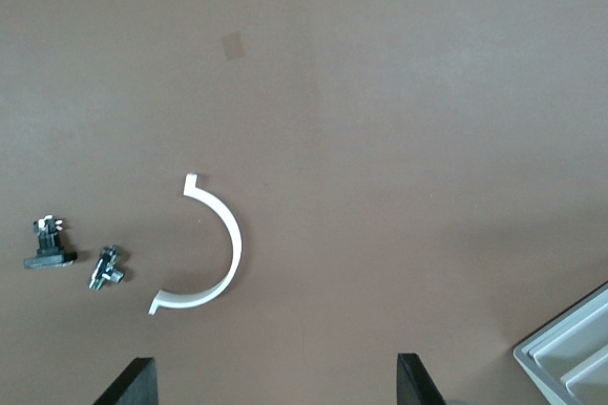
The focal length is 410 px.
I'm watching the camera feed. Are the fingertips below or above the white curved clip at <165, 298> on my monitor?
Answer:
Below.
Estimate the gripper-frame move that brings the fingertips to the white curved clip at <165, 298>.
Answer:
17.8 cm left, 8.9 cm down, 37.6 cm forward.
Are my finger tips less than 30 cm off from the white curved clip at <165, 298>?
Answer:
No.
